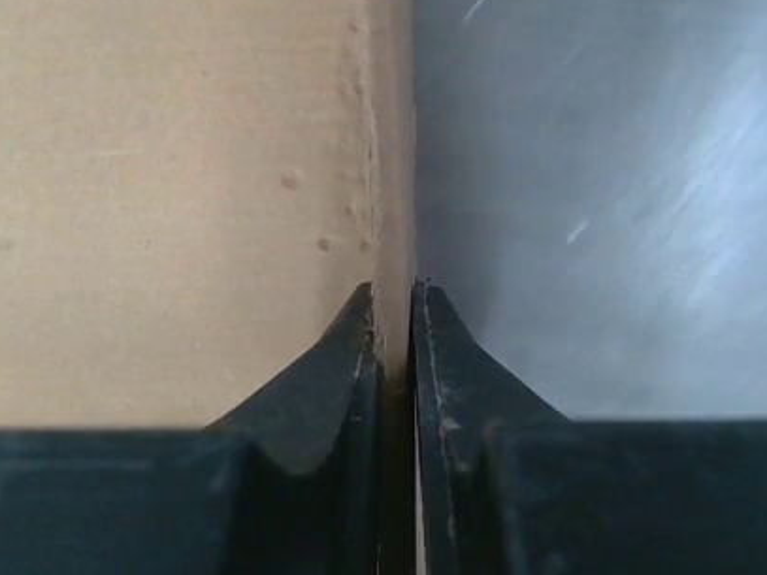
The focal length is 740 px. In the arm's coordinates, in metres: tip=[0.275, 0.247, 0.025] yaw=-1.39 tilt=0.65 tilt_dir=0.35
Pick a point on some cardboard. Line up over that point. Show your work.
Cardboard: at (112, 100)
Where the gripper would land: (404, 275)
Gap right in the picture ≈ -0.061 m
Gap up in the picture ≈ 0.039 m
Picture right, in the arm's axes = (cos(yaw), sin(yaw)) = (cos(-1.39), sin(-1.39)) = (0.180, -0.984)
Picture up, in the arm's axes = (-sin(yaw), cos(yaw)) = (0.984, 0.180)
Move = gap right × picture right + gap up × picture up = -0.061 × (0.180, -0.984) + 0.039 × (0.984, 0.180) = (0.027, 0.067) m
Goal = tip + move = (0.275, 0.247) + (0.027, 0.067) = (0.302, 0.314) m
Length of the move = √(0.027² + 0.067²) = 0.072 m
Lined up already (within 0.02 m)? 0.072 ≥ 0.02, so no
